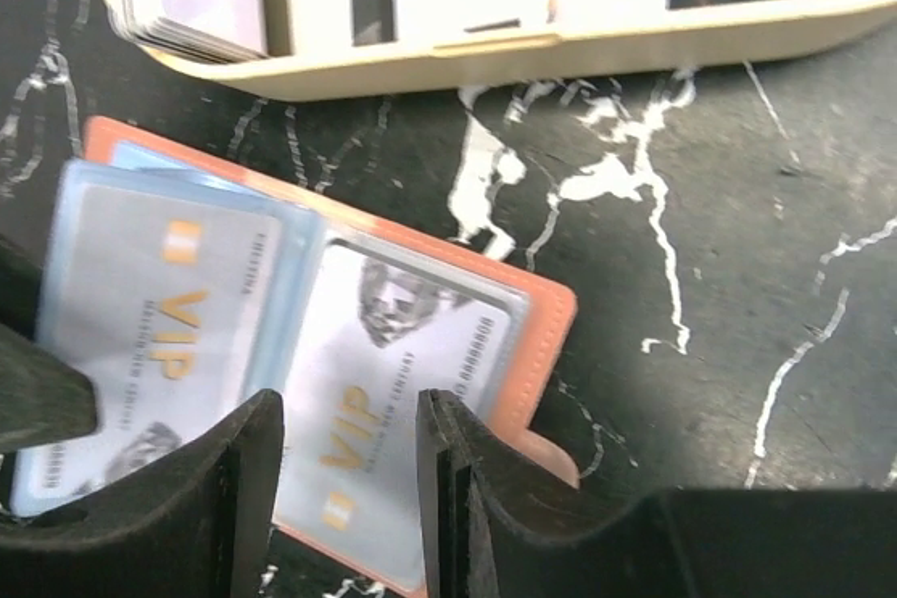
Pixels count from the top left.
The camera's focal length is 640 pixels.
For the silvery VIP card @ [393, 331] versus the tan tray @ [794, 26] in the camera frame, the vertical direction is down.
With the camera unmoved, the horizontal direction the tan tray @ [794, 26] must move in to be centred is left.
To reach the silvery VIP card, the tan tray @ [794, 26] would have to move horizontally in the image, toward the left.
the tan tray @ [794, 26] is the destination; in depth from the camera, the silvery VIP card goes closer
